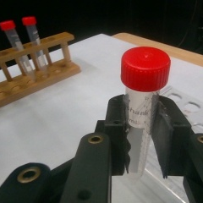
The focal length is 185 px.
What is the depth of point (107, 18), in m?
1.412
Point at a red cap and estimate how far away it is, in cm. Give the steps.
Pixel: (145, 68)
Endpoints: (121, 69), (169, 69)
Size in the image = 169 − 121 = 48 px
Real size ≈ 1.6 cm
Depth = focal length × real size ÷ size in the image = 185 × 1.6 ÷ 48 = 6.2 cm
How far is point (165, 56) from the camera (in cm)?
6.4
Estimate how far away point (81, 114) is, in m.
0.312
